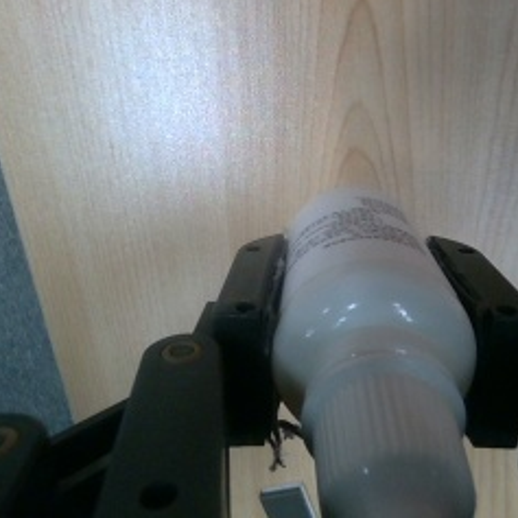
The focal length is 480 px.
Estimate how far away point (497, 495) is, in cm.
22.9
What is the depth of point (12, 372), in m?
0.975
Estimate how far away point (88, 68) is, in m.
0.154
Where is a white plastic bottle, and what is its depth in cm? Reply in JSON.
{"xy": [374, 344], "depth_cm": 6.7}
